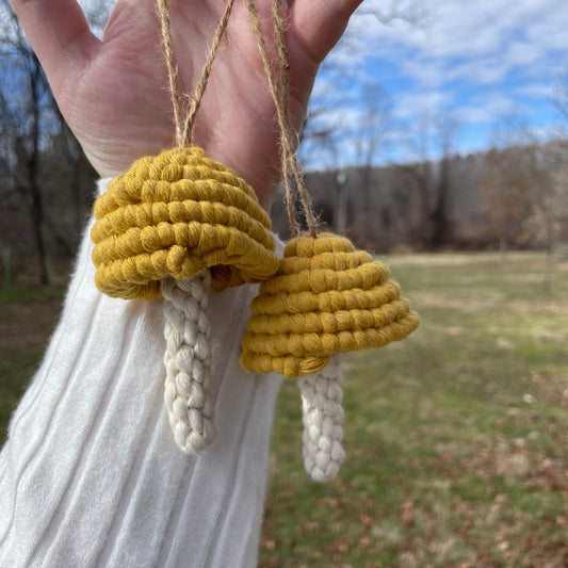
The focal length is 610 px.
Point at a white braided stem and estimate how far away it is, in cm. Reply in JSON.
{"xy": [188, 361], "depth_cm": 17.4}
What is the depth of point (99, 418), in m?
0.19
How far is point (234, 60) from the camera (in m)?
0.22
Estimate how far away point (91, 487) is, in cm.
18.1
